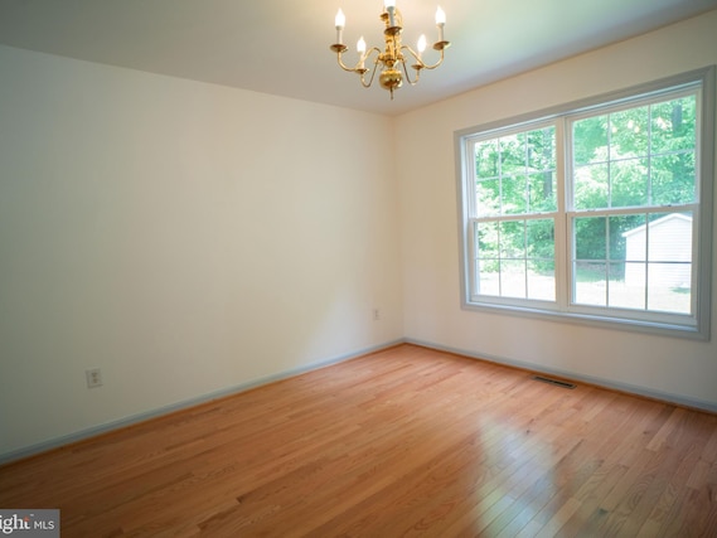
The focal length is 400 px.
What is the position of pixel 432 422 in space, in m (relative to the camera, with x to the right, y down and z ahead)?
(0.51, 1.04, 2.70)

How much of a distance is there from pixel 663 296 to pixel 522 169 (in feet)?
4.88

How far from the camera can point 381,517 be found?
1.84 m

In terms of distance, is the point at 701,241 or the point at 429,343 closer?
the point at 701,241

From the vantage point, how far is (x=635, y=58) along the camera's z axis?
8.77 ft

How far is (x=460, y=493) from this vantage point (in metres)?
1.95

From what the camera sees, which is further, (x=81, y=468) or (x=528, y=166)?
(x=528, y=166)

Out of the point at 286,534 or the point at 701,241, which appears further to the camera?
the point at 701,241

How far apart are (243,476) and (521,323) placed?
8.42 ft

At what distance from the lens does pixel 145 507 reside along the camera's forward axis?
6.70 feet

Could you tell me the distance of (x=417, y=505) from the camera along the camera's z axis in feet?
6.20

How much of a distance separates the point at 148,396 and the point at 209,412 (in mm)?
454

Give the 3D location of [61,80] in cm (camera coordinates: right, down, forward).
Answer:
(-190, -121, 266)

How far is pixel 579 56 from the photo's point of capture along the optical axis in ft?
9.65

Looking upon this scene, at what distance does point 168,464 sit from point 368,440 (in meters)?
1.19

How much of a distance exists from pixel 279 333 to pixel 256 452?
4.32ft

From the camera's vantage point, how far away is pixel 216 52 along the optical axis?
2.68 meters

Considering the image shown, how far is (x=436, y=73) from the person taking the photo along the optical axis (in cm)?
318

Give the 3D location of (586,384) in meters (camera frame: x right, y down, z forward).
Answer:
(1.83, 0.93, 3.13)

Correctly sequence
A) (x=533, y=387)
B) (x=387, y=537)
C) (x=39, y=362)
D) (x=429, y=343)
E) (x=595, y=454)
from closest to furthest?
(x=387, y=537) < (x=595, y=454) < (x=39, y=362) < (x=533, y=387) < (x=429, y=343)

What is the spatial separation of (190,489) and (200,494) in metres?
0.09

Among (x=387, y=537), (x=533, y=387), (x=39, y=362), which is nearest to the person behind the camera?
(x=387, y=537)

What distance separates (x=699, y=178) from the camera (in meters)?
2.50
